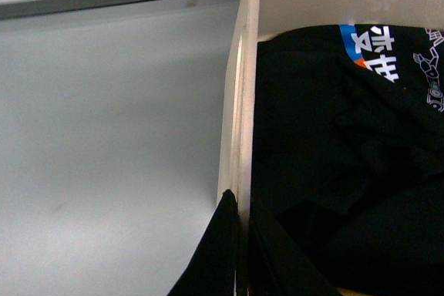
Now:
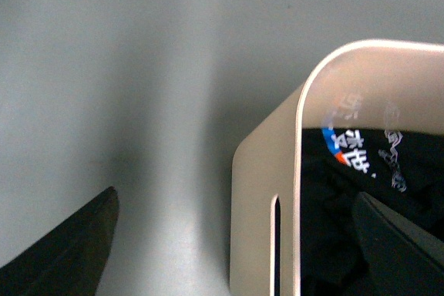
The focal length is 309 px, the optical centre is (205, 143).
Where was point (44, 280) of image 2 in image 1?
on the gripper
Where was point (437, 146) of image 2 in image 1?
out of view
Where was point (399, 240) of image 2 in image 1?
on the gripper
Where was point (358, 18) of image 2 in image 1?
out of view
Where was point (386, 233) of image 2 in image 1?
on the gripper
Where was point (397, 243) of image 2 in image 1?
on the gripper
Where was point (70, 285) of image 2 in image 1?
on the gripper
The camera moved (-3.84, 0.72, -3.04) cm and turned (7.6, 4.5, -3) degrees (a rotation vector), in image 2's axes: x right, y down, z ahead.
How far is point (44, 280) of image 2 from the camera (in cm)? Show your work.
Match in image 1: it moves with the camera, so can't triangulate
Depth by eye ≈ 6.2 cm
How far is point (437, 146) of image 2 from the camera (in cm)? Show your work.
Match in image 1: out of view, so can't triangulate
Depth by eye ≈ 34.8 cm
